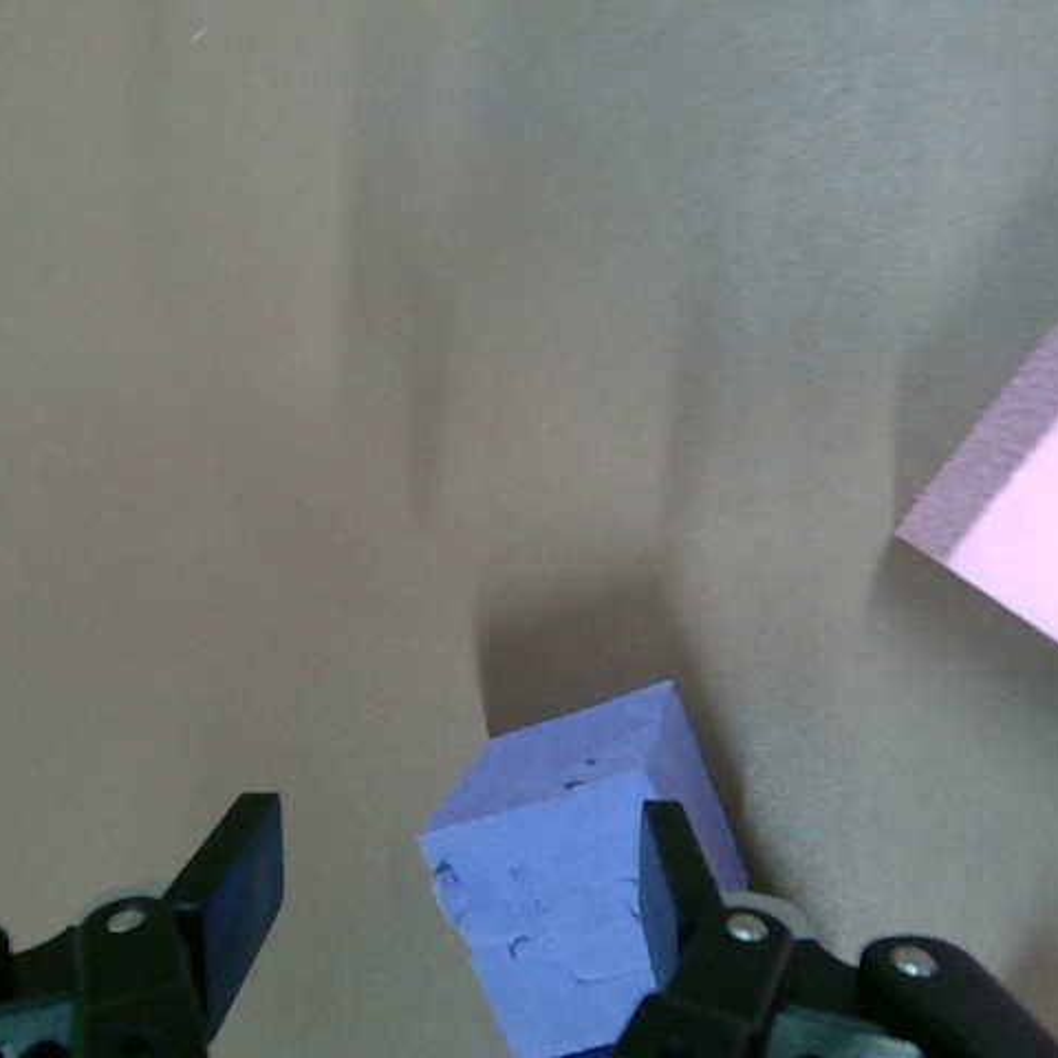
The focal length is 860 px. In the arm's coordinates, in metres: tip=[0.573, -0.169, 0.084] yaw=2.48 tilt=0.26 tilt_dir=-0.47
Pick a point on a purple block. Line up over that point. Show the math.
Purple block: pixel (530, 847)
Spot straight below the gripper: (520, 765)
Error right in the picture ~ 0.006 m
Error up in the picture ~ -0.011 m
Picture right, in the arm's axes = (cos(yaw), sin(yaw)) = (cos(2.48), sin(2.48)) = (-0.789, 0.614)
Picture up, in the arm's axes = (-sin(yaw), cos(yaw)) = (-0.614, -0.789)
Move = error right * picture right + error up * picture up = 0.006 * (-0.789, 0.614) + (-0.011) * (-0.614, -0.789) = (0.002, 0.012) m
Target = tip + move = (0.573, -0.169) + (0.002, 0.012) = (0.575, -0.157) m
Distance to move = sqrt(0.002**2 + 0.012**2) = 0.012 m
Lined up to begin with (within 0.02 m)? 0.012 < 0.02, so yes
